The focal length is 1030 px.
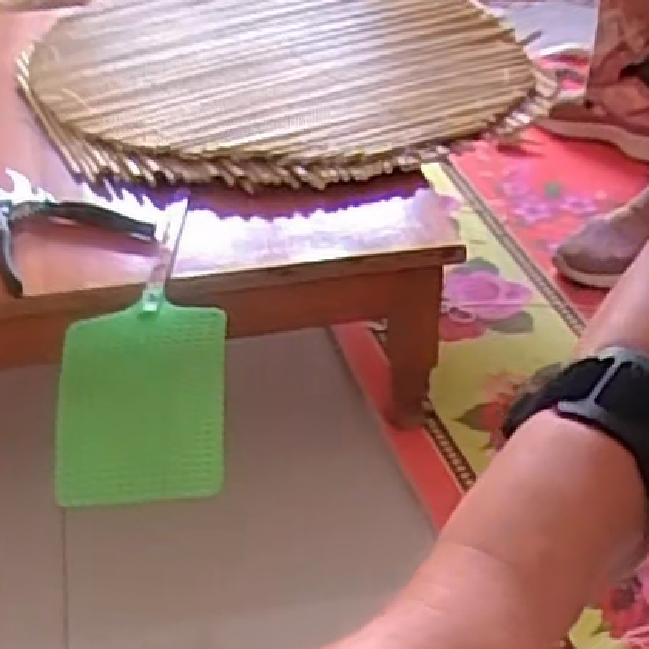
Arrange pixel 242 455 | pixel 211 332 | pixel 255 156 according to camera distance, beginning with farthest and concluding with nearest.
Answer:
1. pixel 242 455
2. pixel 255 156
3. pixel 211 332

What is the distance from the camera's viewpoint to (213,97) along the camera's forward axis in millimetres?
1091

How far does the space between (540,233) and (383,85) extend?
0.321m

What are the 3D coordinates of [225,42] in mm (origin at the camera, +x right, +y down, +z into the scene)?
(-111, -315, 1187)

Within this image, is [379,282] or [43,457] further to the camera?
[43,457]

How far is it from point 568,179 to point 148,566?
0.778 meters

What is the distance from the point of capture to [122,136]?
1018 mm

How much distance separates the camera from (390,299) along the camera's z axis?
0.960 m

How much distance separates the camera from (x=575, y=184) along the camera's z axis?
1429 millimetres

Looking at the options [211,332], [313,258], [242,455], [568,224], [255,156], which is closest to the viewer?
[211,332]

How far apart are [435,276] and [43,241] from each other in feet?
1.146

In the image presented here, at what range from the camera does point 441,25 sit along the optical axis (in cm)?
127.2

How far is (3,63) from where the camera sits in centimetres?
122.4

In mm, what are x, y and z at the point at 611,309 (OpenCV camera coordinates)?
(105, -5, 381)

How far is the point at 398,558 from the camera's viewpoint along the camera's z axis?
115.3cm

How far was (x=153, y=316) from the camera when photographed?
819 millimetres

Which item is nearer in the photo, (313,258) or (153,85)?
(313,258)

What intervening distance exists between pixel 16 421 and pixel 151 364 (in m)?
0.314

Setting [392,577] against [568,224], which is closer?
[392,577]

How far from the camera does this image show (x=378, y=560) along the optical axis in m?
1.148

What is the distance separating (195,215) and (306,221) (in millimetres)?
101

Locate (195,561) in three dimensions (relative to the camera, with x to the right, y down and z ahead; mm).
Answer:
(-139, 254, 1086)

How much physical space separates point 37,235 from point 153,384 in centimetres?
20.9
